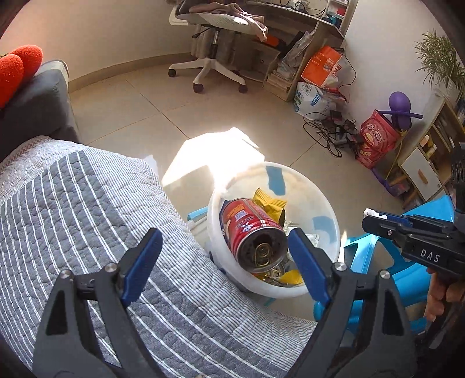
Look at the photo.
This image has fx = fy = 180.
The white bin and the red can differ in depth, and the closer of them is the red can.
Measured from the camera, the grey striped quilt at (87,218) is 186 mm away.
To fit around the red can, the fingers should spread 55 mm.
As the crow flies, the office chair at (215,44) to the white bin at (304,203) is 1159 mm.
